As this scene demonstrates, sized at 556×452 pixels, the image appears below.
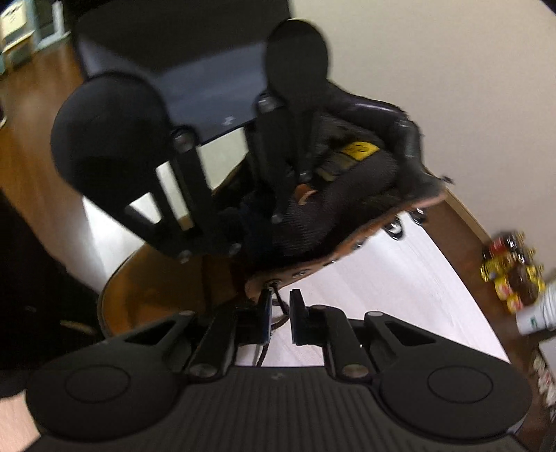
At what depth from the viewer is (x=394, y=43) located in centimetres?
111.3

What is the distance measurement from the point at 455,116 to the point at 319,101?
5.212ft

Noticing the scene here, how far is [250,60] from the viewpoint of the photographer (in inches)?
2.63

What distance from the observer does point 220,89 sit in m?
0.07

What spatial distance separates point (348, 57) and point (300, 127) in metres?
1.77

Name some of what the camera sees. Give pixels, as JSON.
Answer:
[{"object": "shoe", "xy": [347, 208]}, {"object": "brown lace", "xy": [278, 302]}, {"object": "bottles", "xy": [511, 275]}, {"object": "eyelet", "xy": [275, 283]}]

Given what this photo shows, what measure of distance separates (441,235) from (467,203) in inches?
14.01

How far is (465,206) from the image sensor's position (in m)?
1.38

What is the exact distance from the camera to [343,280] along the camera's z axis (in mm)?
278

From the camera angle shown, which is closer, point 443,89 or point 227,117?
point 227,117

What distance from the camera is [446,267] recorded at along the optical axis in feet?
1.07

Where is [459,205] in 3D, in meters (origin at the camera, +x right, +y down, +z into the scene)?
(1.183, -0.210, 1.402)

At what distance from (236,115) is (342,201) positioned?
0.07m

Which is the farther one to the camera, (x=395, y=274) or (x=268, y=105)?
(x=395, y=274)

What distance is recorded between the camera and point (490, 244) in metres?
1.28

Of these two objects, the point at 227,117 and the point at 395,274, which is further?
the point at 395,274

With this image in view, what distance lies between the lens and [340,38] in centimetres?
130.4

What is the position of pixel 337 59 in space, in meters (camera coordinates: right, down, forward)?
(0.389, -1.206, 1.424)
